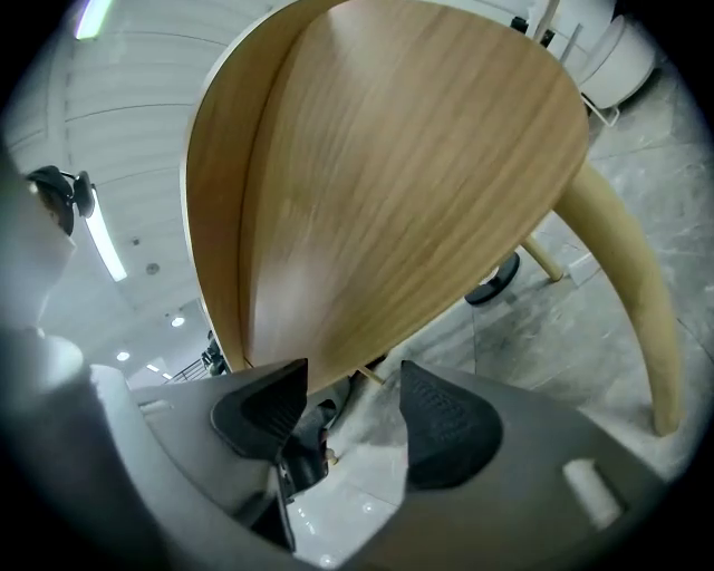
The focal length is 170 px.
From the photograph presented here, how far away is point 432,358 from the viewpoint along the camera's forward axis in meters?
0.538

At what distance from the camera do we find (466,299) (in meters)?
0.586

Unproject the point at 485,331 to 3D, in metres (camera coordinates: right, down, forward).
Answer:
(0.389, 0.157, 0.399)

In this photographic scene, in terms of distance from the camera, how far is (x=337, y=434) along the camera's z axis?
615 millimetres

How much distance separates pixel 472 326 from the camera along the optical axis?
477mm

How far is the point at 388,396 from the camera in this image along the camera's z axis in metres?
0.579

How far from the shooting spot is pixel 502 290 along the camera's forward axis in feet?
1.492

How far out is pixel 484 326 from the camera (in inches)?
16.61

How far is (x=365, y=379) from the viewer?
34.79 inches

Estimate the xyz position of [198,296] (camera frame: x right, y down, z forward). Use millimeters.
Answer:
(-2824, 341, 2469)

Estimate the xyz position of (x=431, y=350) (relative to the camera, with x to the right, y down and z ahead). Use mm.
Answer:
(308, 282, 585)

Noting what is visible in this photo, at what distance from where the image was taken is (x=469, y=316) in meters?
0.537
